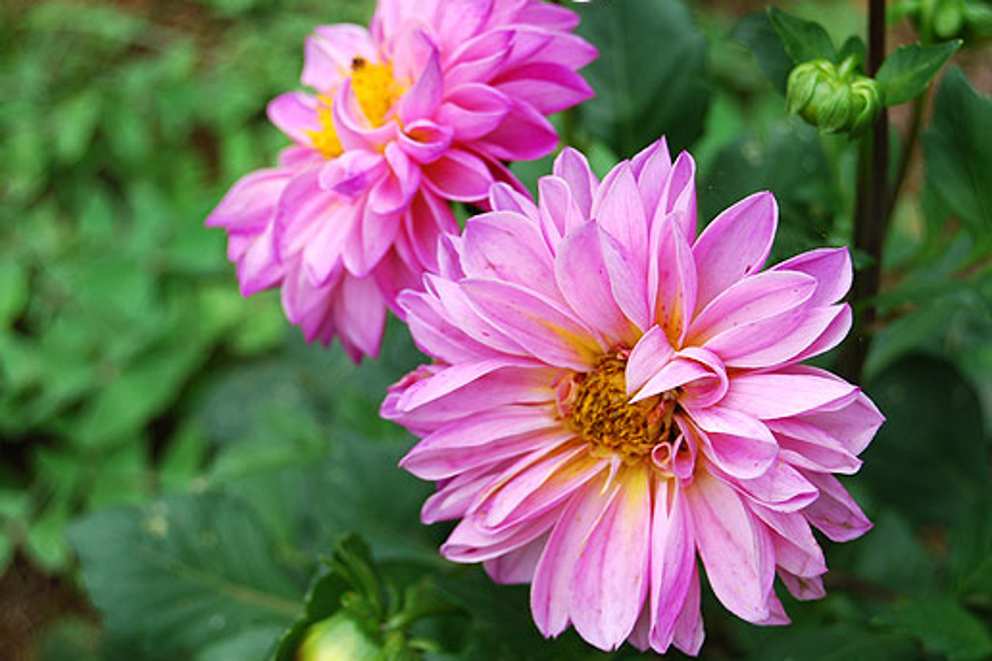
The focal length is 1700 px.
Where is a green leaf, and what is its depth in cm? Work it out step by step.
Location: (969, 158)
Endpoints: (954, 70), (987, 246)
Apparent size = √((987 − 954)² + (246 − 70)²) = 179 px
Real size ≈ 4.2 cm
Depth = focal length × real size ÷ apparent size = 1700 × 4.2 ÷ 179 = 39.9 cm
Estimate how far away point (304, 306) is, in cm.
36.8
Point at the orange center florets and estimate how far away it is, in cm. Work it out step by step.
Location: (616, 412)
Endpoints: (571, 389), (671, 439)
Apparent size = √((671 − 571)² + (439 − 389)²) = 112 px
Real size ≈ 2.3 cm
Depth = focal length × real size ÷ apparent size = 1700 × 2.3 ÷ 112 = 34.9 cm
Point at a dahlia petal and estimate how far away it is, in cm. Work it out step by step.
Location: (614, 565)
Endpoints: (596, 646), (637, 467)
Apparent size = √((637 − 596)² + (646 − 467)²) = 184 px
Real size ≈ 3.5 cm
Depth = focal length × real size ÷ apparent size = 1700 × 3.5 ÷ 184 = 32.3 cm
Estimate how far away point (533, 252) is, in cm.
32.4
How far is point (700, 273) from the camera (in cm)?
32.3
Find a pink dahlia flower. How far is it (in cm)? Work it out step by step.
Location: (633, 404)
Endpoints: (498, 185), (771, 623)
Apparent size = √((771 − 498)² + (623 − 185)²) = 516 px
Real size ≈ 9.9 cm
Depth = focal length × real size ÷ apparent size = 1700 × 9.9 ÷ 516 = 32.6 cm
